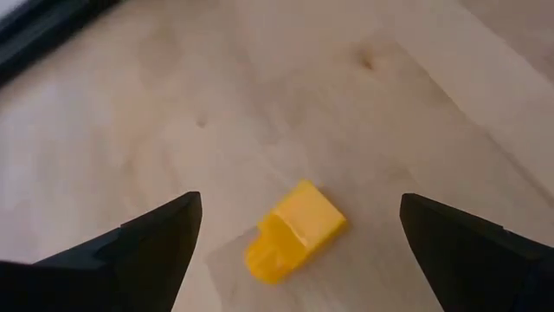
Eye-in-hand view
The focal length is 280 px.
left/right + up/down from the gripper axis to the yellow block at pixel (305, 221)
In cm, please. right 0.3 and down 2.6
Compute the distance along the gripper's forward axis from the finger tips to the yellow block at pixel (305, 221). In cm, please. 3.1
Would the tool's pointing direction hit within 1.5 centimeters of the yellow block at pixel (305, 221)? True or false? False
